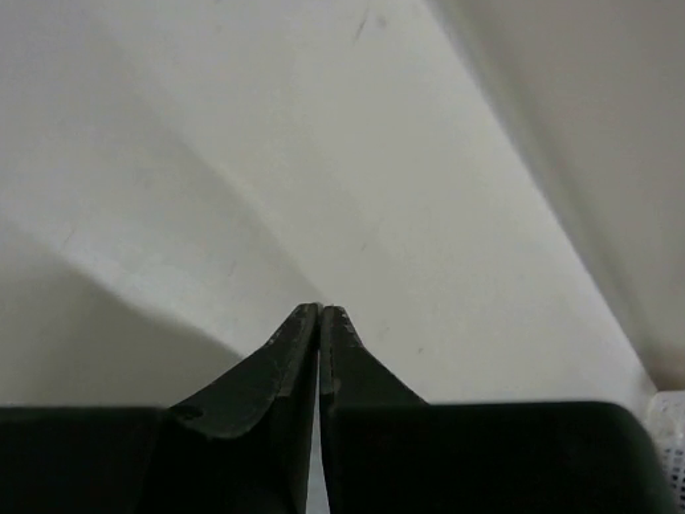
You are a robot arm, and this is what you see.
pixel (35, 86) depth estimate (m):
0.200
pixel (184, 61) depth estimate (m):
0.241
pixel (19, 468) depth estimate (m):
0.031
